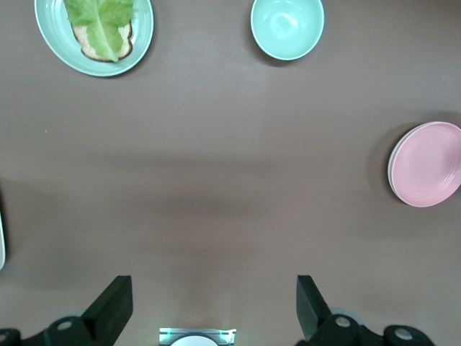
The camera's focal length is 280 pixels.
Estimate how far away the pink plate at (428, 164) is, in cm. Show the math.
True span: about 20.1 cm
Opposite edges: (423, 123), (423, 207)
Apparent span = 207 - 123 = 84 px
Distance from the camera = focal length * true span / apparent span = 280 * 20.1 / 84 = 67.0 cm
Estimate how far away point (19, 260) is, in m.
0.622
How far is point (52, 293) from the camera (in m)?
0.651
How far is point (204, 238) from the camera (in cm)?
65.1
